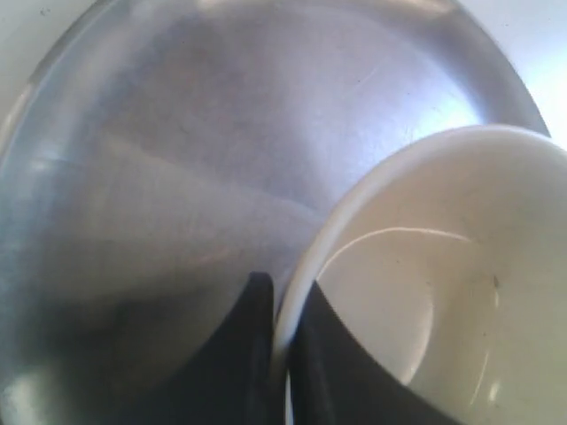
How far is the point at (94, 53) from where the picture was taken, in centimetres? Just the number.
14.2

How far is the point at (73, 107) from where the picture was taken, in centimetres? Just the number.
13.9

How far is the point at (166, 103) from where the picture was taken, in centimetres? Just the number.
15.1

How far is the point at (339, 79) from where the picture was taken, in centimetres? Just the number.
17.7

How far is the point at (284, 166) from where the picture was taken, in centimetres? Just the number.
16.5

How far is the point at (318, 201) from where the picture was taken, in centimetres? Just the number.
16.8

